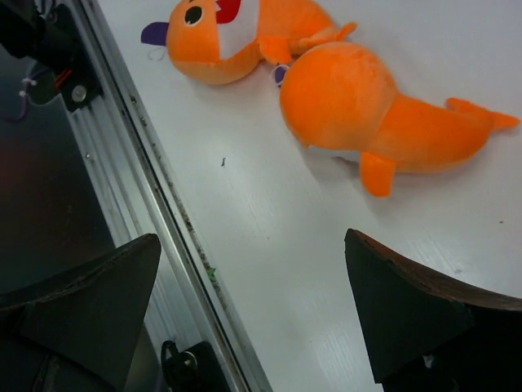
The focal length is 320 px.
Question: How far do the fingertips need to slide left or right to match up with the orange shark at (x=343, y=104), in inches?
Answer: Right 3.0 in.

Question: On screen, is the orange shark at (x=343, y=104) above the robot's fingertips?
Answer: Yes.

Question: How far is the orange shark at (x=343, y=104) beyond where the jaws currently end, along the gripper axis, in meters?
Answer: Approximately 0.161 m.

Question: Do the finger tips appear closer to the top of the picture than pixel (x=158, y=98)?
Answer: No.

